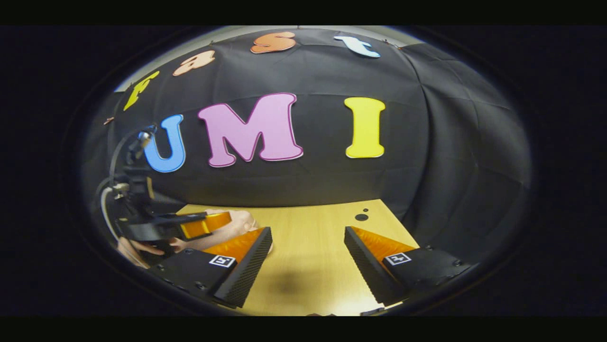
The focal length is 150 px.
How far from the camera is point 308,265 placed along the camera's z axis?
13.91 inches

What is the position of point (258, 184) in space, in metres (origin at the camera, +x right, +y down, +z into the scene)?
(-0.184, 0.007, 0.563)

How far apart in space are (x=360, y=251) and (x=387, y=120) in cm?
54.7

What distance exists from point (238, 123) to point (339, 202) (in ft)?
1.844

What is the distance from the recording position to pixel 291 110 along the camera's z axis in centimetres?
40.9

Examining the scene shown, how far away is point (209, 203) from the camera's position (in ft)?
2.033

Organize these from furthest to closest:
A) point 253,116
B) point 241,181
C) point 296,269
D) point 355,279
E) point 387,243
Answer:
point 241,181, point 253,116, point 296,269, point 355,279, point 387,243

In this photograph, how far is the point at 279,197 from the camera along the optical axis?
608mm

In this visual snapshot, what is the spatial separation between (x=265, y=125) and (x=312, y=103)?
0.572 ft

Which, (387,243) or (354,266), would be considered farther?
(354,266)

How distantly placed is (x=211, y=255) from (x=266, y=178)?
494 millimetres

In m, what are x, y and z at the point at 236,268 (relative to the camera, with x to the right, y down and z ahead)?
(-0.042, 0.061, 0.066)

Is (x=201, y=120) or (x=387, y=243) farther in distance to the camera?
(x=201, y=120)

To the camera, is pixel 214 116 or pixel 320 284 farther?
pixel 214 116

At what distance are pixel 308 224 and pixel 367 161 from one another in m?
0.367

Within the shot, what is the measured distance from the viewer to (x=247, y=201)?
615 mm

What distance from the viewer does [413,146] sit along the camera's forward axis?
1.602 feet

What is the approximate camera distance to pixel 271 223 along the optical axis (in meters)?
0.562

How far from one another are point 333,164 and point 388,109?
351mm

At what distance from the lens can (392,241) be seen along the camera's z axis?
0.096 metres

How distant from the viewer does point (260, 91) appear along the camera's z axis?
36.0 cm

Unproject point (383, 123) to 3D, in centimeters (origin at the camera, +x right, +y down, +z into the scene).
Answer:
(30.4, -25.4, 43.7)

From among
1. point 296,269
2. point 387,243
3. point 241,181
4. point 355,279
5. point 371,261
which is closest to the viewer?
point 371,261
